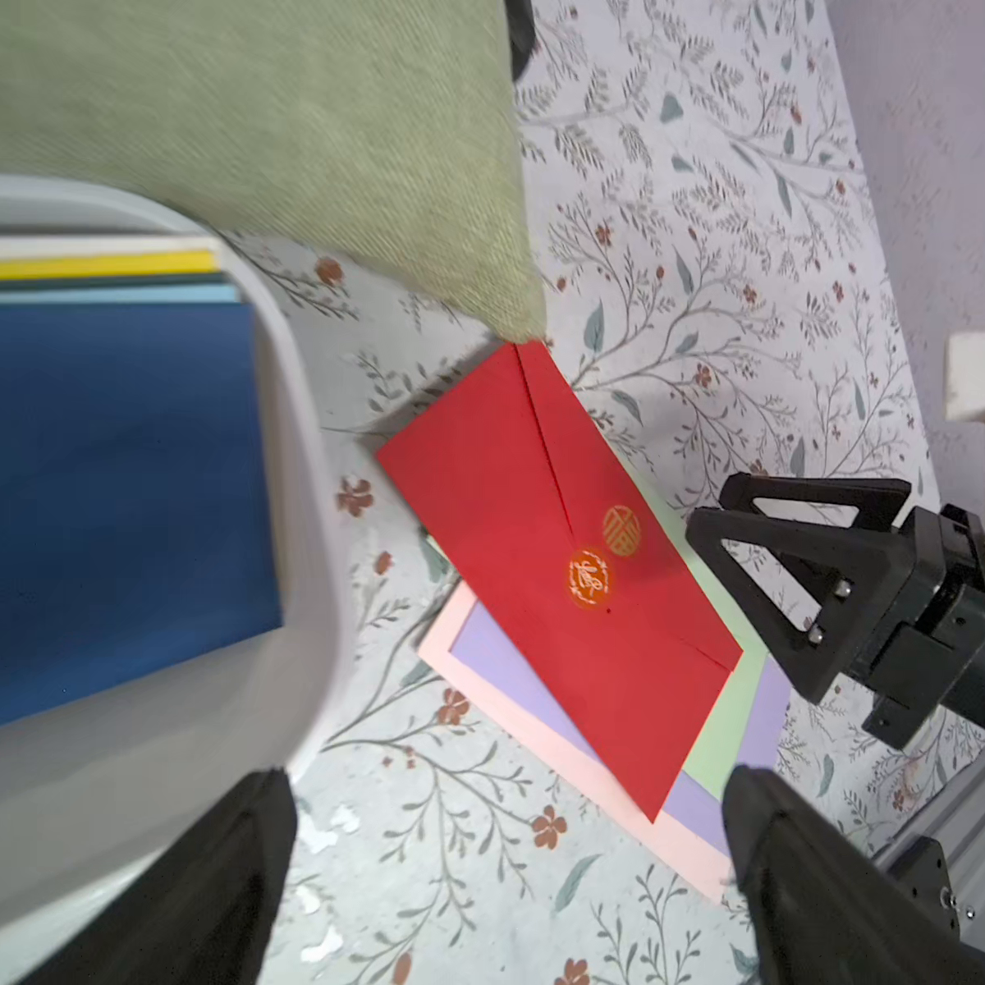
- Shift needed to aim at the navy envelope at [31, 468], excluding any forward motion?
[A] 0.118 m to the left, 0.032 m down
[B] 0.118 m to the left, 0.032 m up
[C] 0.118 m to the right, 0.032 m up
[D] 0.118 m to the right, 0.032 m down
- [B] 0.118 m to the left, 0.032 m up
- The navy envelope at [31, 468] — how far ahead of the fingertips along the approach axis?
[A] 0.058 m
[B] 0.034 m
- [A] 0.058 m
